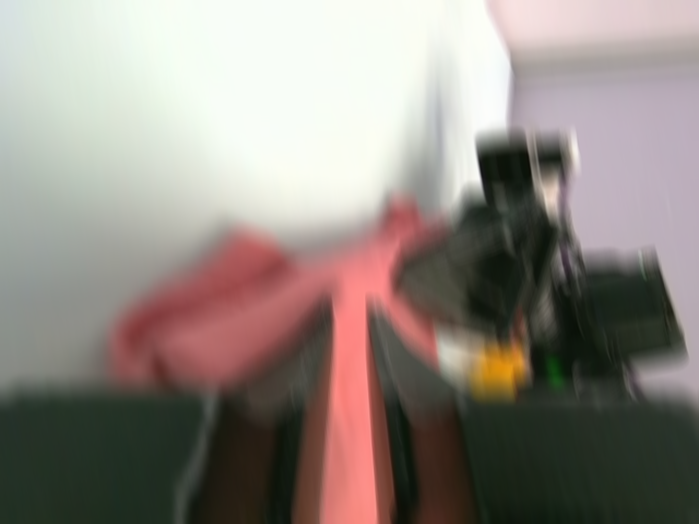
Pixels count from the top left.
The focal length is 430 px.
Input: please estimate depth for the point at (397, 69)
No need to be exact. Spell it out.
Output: twenty-five centimetres
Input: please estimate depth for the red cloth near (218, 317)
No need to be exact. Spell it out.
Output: thirteen centimetres
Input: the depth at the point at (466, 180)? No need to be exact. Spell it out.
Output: forty-four centimetres
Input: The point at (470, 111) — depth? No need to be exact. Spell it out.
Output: forty-two centimetres
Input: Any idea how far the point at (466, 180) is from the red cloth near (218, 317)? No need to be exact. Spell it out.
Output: thirty-seven centimetres
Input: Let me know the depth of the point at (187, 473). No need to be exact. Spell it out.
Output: three centimetres
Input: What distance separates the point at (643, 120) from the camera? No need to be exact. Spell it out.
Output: sixty-four centimetres
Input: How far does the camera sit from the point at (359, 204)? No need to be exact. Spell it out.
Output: twenty-two centimetres
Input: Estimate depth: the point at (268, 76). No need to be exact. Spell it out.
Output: fifteen centimetres
